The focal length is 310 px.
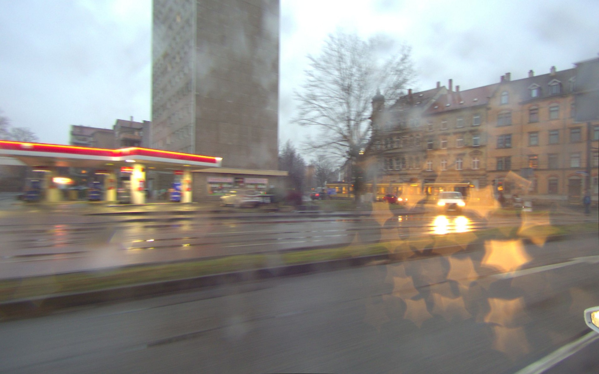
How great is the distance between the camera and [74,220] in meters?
15.9

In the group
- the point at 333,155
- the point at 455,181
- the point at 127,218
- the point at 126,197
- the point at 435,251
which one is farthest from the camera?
the point at 455,181

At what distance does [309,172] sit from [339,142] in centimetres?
439

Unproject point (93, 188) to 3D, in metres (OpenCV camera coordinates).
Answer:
(-20.64, -0.11, 30.47)

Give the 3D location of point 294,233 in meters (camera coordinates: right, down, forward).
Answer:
(-0.25, 1.45, 10.44)

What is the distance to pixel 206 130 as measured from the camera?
39646mm

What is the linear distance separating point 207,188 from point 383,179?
1147 inches

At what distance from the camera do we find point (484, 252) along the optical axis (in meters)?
7.28

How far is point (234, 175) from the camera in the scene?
138ft

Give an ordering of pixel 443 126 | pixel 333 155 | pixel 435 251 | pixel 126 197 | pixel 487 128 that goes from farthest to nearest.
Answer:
pixel 443 126
pixel 487 128
pixel 333 155
pixel 126 197
pixel 435 251

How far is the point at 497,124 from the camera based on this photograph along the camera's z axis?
4946cm

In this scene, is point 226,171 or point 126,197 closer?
point 126,197

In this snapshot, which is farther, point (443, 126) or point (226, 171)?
point (443, 126)

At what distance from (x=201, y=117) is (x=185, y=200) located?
13157 millimetres

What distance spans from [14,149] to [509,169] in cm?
5901

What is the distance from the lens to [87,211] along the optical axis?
58.9ft

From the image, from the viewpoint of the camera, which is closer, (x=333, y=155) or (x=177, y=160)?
(x=177, y=160)

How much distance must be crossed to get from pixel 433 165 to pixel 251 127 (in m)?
34.6

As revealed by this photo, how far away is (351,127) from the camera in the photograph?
98.4 feet

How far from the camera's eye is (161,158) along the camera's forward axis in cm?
2509

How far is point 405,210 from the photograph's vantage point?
26.0 metres

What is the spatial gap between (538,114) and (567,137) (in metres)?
4.83

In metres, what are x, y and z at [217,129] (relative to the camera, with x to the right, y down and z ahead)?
(-11.08, -7.55, 40.45)
